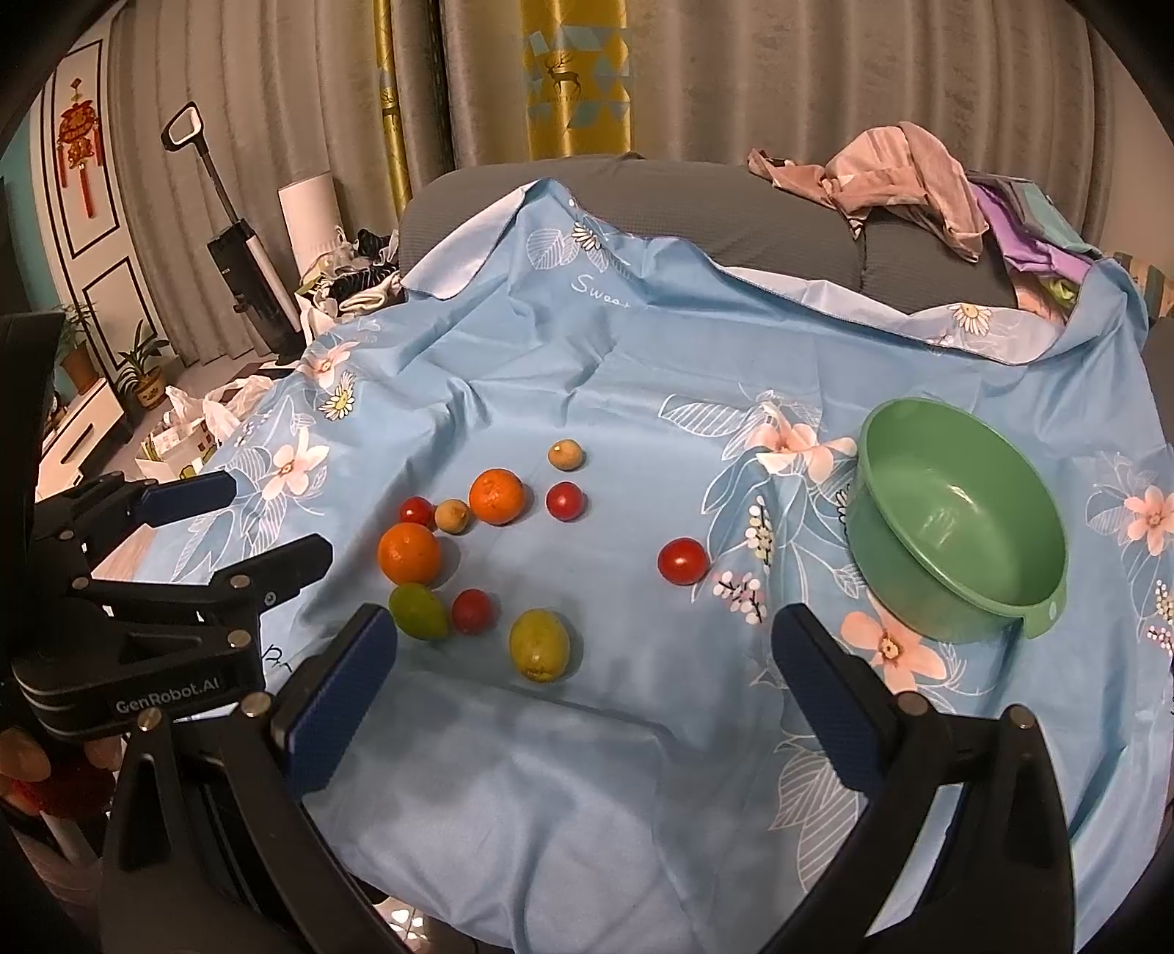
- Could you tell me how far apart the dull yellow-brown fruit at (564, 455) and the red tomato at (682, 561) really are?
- I get 13.7 cm.
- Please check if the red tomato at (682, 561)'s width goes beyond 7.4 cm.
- nope
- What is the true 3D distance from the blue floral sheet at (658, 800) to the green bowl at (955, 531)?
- Roughly 32.1 cm in a straight line.
